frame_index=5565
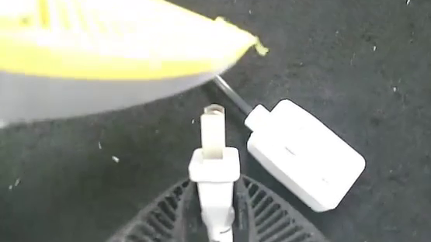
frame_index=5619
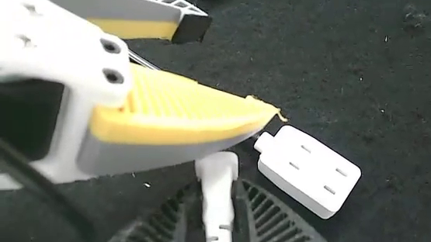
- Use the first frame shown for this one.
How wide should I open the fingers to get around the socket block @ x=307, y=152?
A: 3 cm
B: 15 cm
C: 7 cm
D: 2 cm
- A
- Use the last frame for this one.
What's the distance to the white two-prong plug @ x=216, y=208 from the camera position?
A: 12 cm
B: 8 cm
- A
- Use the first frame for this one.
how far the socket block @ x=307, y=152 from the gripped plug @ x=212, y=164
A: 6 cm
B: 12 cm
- A
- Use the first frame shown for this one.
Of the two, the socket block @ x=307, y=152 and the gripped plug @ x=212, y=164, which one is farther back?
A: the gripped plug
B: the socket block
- B
